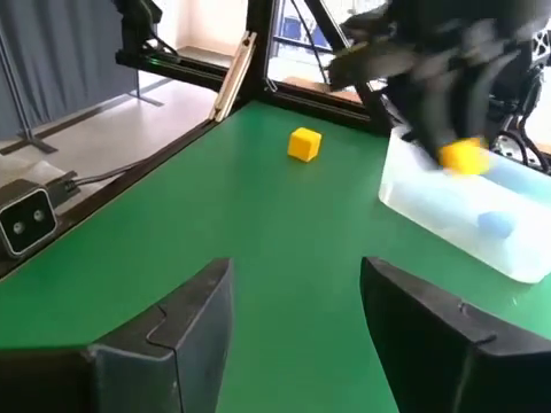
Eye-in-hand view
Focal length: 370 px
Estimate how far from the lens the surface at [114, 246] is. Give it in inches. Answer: about 12.6 in
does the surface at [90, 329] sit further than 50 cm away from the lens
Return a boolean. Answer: false
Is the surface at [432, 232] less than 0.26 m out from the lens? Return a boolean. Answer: false
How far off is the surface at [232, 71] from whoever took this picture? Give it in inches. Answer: about 22.4 in
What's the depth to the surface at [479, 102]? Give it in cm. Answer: about 27.3 cm
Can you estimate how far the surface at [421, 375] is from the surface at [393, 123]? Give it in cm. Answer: about 54.5 cm
